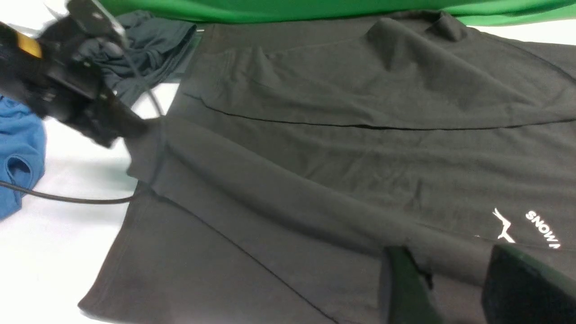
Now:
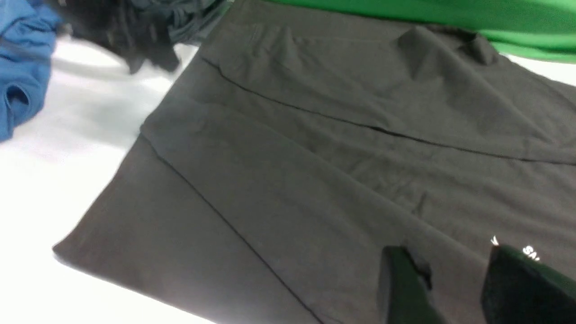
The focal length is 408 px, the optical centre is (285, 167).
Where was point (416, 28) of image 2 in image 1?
[380, 19]
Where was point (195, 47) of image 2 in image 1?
[176, 84]
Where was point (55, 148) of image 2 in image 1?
[63, 209]
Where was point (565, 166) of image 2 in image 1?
[552, 125]
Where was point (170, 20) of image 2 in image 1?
[147, 63]
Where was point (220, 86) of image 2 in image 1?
[206, 116]
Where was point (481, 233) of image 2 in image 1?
[482, 208]
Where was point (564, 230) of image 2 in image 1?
[562, 188]
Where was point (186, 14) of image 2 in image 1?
[161, 54]
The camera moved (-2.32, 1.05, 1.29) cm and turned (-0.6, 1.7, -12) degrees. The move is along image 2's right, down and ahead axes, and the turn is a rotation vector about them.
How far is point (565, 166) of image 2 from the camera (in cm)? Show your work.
In image 1: (552, 125)
Lens distortion: small
With the camera's turn undone = (552, 125) rotated by (0.6, -1.7, 12) degrees = (538, 176)
Disparity in x = 538 - 565 = -27 px
Pixels from centre = 538 - 285 = 253 px
Depth = (focal length * move right - pixels from centre * move ahead) / disparity = (408 * (-2.32) - 253 * 1.29) / (-27) = (-946.56 - 326.37) / (-27) = -1272.93 / (-27) = 47.1 cm
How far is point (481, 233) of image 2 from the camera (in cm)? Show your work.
In image 1: (482, 208)
Lens distortion: small
With the camera's turn undone = (482, 208) rotated by (0.6, -1.7, 12) degrees = (455, 241)
Disparity in x = 455 - 481 = -26 px
Pixels from centre = 455 - 285 = 170 px
Depth = (focal length * move right - pixels from centre * move ahead) / disparity = (408 * (-2.32) - 170 * 1.29) / (-26) = (-946.56 - 219.3) / (-26) = -1165.86 / (-26) = 44.8 cm
